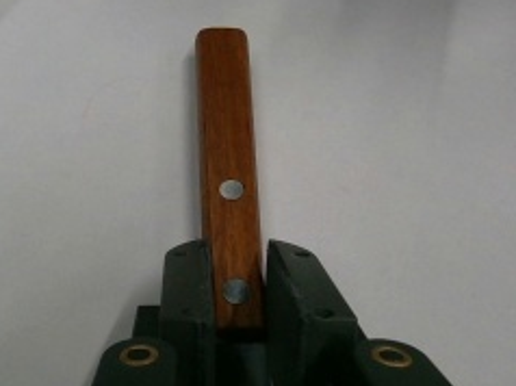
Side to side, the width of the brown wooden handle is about 0.4 in.
